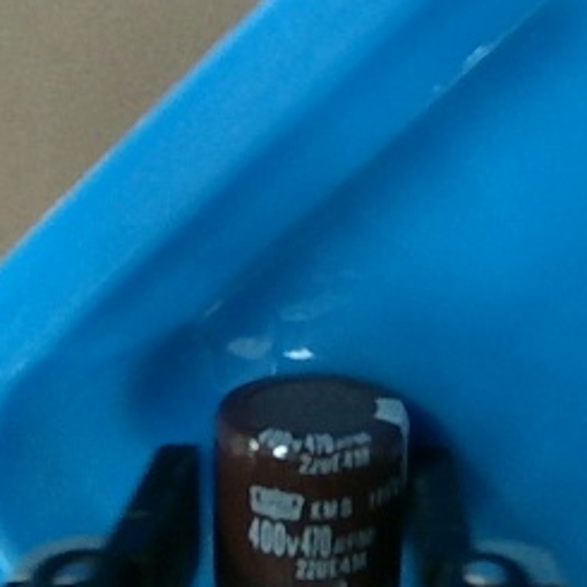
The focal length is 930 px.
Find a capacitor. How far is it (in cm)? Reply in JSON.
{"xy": [307, 554], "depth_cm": 12.9}
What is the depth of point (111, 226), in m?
0.125
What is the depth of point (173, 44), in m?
0.154
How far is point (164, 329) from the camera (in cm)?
14.5
